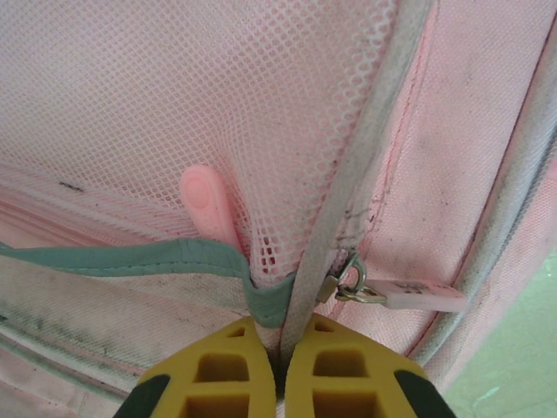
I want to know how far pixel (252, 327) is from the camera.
8.2 centimeters.
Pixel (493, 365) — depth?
20.0 centimeters.
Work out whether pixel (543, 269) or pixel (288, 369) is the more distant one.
Pixel (543, 269).
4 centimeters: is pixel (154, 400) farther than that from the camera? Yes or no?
Yes.
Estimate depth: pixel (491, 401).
20.4 centimeters.
